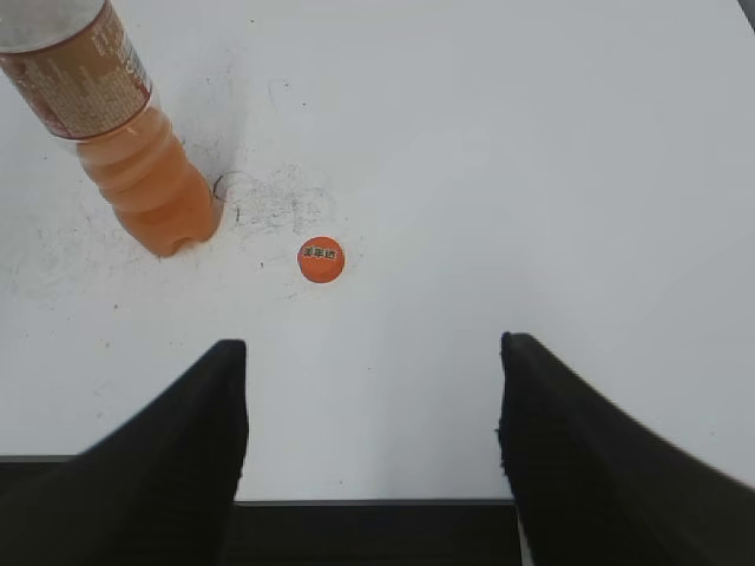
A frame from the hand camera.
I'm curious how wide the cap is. approx. 3.0 cm
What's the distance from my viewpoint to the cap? approx. 36.5 cm
